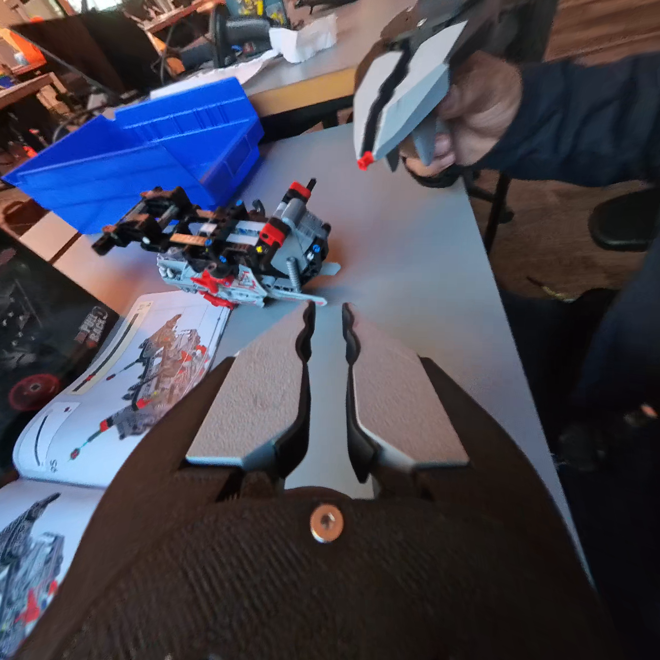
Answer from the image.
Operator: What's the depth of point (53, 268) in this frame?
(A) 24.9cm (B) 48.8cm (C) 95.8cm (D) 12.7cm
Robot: A
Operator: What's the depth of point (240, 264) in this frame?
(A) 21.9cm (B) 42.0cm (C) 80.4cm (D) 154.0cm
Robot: A
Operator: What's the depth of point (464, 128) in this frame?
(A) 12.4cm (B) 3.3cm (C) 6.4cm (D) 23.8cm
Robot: D
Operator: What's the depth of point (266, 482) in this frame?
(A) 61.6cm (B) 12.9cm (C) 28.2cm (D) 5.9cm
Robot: D
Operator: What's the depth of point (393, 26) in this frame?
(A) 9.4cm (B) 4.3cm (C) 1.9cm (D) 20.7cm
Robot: D
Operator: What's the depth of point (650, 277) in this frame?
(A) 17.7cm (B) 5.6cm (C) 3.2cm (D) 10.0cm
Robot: A
